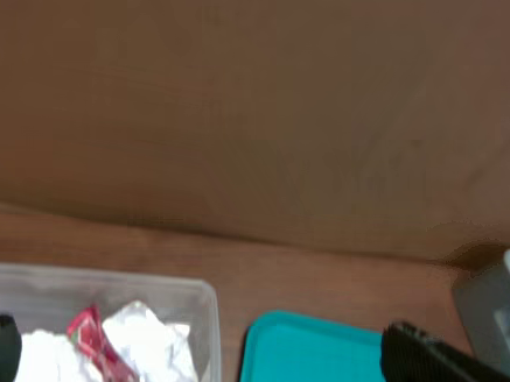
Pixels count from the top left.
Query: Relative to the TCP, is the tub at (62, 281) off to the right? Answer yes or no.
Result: no
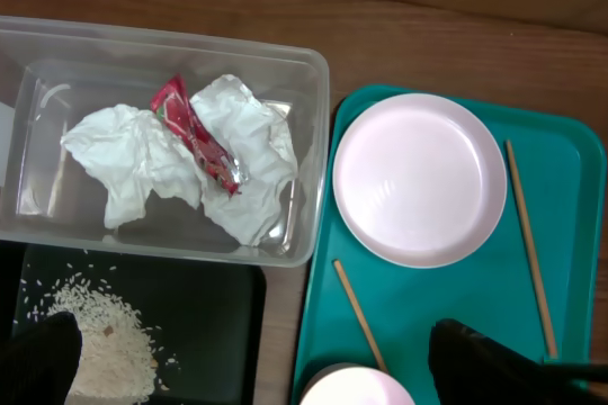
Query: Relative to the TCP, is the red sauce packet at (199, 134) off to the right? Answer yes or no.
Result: no
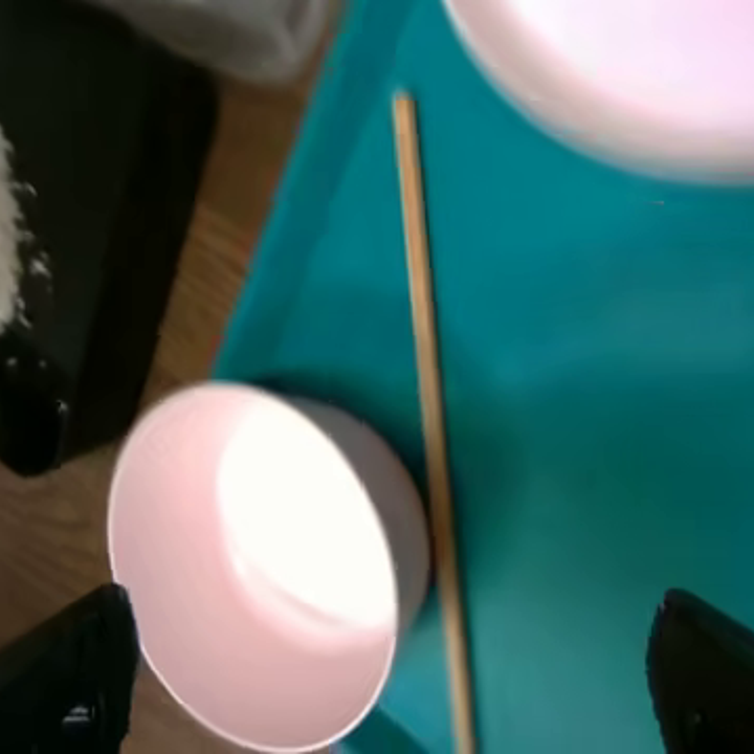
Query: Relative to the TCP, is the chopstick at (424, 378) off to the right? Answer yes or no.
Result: yes
